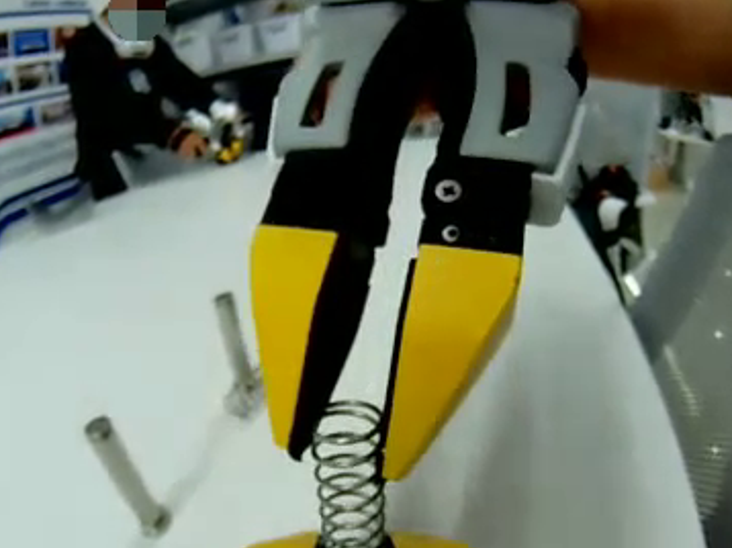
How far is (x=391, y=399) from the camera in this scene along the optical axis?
7.8cm

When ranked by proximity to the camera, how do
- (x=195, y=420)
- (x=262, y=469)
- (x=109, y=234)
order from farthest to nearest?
(x=109, y=234), (x=195, y=420), (x=262, y=469)

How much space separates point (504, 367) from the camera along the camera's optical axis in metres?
0.24

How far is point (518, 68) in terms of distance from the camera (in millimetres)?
97

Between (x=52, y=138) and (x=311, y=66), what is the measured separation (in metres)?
2.52

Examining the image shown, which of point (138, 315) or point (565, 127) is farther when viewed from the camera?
point (138, 315)

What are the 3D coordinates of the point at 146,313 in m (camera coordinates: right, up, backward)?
(-0.191, -0.031, -0.343)

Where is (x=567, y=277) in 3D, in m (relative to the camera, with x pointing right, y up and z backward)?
(0.174, 0.001, -0.349)

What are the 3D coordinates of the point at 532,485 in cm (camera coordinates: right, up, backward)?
(7.2, -8.7, -15.8)

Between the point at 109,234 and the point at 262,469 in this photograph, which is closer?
the point at 262,469

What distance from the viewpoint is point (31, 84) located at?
1.65m

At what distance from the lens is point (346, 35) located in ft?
0.38

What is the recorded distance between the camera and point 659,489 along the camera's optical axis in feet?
0.46

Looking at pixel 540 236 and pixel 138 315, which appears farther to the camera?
pixel 540 236

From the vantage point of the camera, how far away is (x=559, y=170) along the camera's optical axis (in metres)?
0.09

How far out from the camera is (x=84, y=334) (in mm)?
317

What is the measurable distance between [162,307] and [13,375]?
5.89 inches

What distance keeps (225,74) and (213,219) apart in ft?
7.12

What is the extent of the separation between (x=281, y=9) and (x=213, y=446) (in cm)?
403.0

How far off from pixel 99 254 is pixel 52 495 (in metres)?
0.48

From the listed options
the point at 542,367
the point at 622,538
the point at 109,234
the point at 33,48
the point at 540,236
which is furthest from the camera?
the point at 33,48

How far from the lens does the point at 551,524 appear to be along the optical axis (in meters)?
0.14

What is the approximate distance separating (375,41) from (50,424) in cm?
27.0
